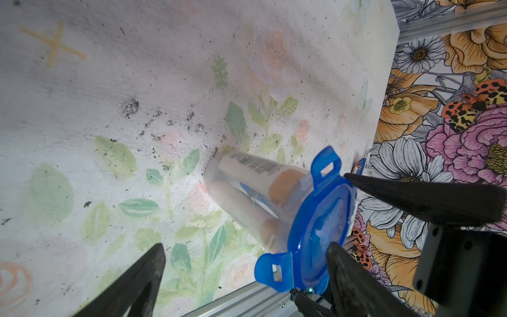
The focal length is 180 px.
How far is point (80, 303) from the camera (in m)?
0.166
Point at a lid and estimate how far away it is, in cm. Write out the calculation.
Location: (321, 223)
Edges: (282, 291), (345, 178)
Apparent span = sqrt((345 - 282)**2 + (291 - 178)**2) = 129 px
True span ~ 9.2 cm
Distance from the camera = focal length * true span / apparent span = 180 * 9.2 / 129 = 12.8 cm
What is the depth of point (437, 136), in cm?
57.4
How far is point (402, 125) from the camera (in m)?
0.645
